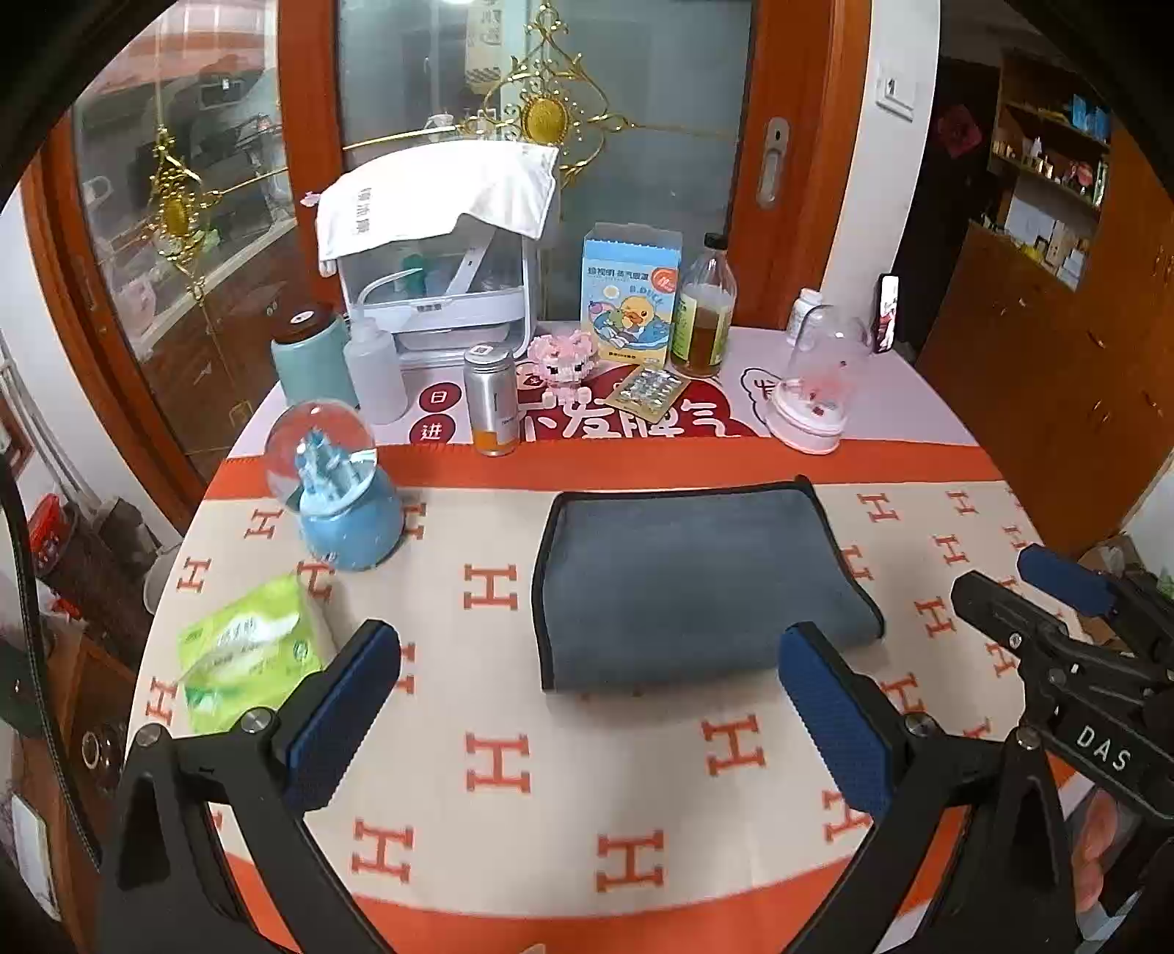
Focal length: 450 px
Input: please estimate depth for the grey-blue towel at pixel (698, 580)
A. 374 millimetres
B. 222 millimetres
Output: A. 374 millimetres
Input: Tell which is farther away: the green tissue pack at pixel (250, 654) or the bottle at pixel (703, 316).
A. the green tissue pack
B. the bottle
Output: B. the bottle
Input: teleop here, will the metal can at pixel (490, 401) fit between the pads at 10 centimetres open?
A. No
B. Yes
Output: B. Yes
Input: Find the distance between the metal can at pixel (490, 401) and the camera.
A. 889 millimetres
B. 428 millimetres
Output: B. 428 millimetres
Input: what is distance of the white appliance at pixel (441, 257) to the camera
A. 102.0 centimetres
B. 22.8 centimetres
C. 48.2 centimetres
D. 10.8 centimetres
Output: C. 48.2 centimetres
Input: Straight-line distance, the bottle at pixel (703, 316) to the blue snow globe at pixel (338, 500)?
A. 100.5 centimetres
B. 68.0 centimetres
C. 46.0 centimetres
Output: C. 46.0 centimetres
